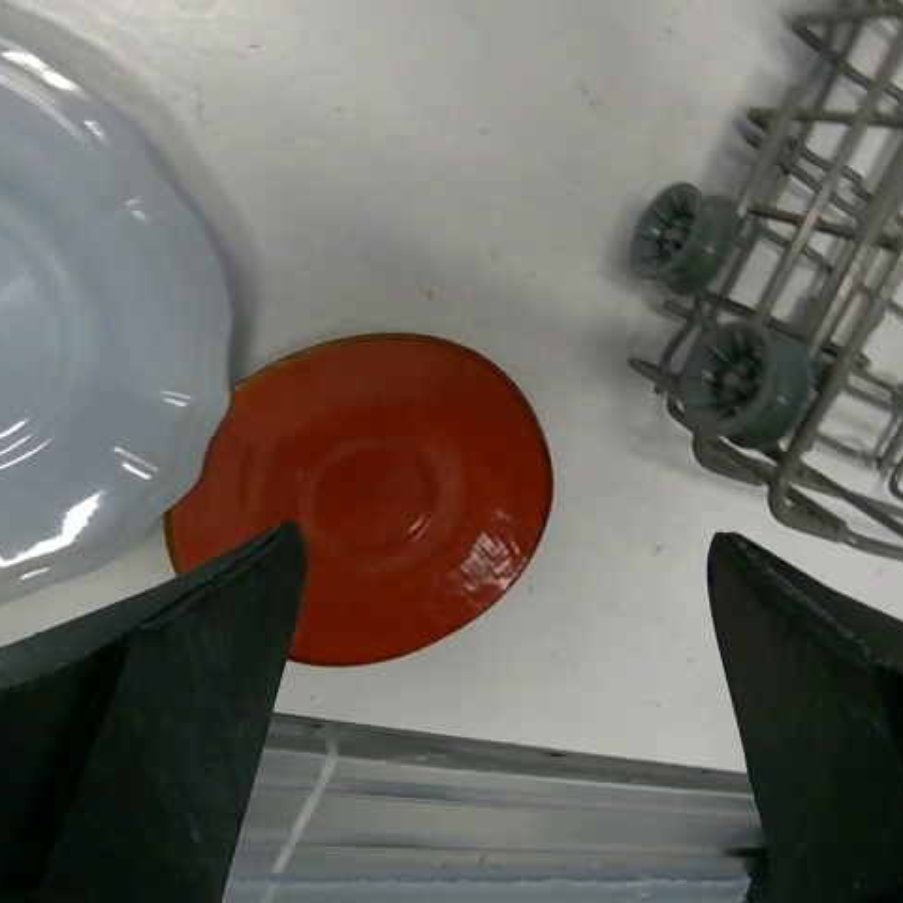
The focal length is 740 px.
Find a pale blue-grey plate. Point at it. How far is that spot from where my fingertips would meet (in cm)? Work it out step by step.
Where the fingertips would meet: at (503, 544), depth ≈ 14.9 cm
Pale blue-grey plate: at (47, 377), depth ≈ 19.8 cm
Ahead = object depth − fingertip depth = 19.8 − 14.9 = 4.9 cm
Right of the fingertips ≈ -12.6 cm
Down from the fingertips ≈ -3.9 cm
Total distance = √(ahead² + right² + down²) = √(4.9² + (-12.6)² + (-3.9)²) = 14.1 cm
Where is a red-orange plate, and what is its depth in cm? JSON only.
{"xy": [371, 493], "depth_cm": 24.0}
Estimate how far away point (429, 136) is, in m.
0.21
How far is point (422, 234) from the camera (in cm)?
22.2
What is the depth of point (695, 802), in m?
0.40
